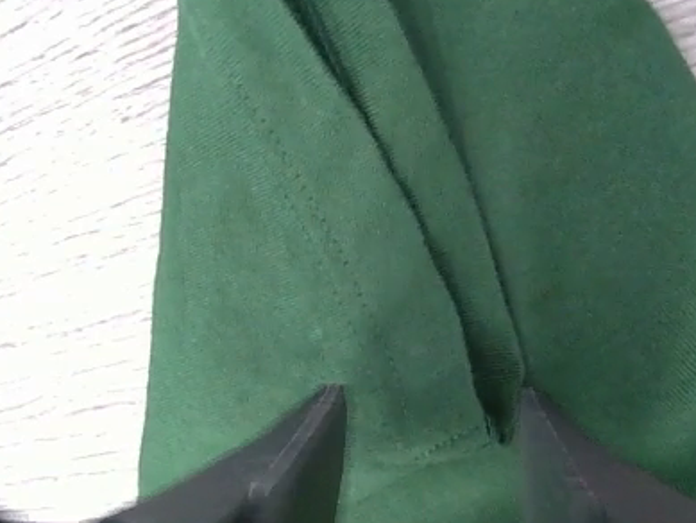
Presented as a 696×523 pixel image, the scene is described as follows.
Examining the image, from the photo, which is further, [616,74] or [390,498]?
[390,498]

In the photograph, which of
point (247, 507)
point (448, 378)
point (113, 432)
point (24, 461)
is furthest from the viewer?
point (24, 461)

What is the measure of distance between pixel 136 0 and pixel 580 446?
0.145 m

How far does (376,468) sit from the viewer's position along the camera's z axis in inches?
6.35

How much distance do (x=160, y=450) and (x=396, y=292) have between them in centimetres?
8.7

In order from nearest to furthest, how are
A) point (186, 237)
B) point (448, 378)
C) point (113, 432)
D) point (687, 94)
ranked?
point (687, 94)
point (448, 378)
point (186, 237)
point (113, 432)

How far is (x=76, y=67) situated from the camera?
193 mm

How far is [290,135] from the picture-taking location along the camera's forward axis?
6.04 inches

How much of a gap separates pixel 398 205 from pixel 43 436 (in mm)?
158

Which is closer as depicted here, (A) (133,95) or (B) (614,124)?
(B) (614,124)

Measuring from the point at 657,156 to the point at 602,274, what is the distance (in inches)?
0.94

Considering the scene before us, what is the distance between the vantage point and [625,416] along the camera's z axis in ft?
0.430

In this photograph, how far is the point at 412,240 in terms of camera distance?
0.145m

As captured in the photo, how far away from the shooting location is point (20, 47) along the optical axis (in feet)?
0.659

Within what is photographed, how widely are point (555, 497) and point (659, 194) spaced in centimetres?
6.2

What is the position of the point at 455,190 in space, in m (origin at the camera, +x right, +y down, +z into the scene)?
(0.022, -0.014, 0.140)

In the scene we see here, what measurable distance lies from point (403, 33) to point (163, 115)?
71mm

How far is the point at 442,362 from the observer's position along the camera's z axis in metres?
0.146

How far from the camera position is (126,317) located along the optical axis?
205 millimetres

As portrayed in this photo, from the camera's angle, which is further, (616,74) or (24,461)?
(24,461)

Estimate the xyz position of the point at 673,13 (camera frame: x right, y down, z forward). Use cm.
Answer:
(5.7, -4.4, 12.0)

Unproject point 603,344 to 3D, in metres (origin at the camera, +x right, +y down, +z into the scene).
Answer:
(0.050, 0.016, 0.131)

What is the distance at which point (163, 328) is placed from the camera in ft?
0.602
